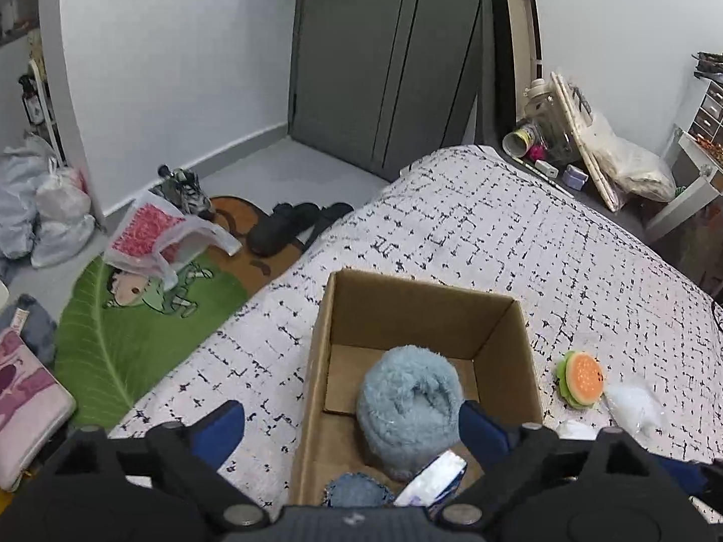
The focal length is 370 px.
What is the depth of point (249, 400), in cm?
30.3
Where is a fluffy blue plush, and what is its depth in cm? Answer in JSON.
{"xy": [409, 405], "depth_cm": 25.6}
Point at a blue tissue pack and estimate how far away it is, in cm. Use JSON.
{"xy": [431, 483], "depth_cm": 21.3}
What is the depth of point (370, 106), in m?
1.265
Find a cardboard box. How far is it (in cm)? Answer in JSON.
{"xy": [419, 302], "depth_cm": 30.3}
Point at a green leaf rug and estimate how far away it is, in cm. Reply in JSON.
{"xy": [130, 333], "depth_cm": 83.7}
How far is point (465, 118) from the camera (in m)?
1.094
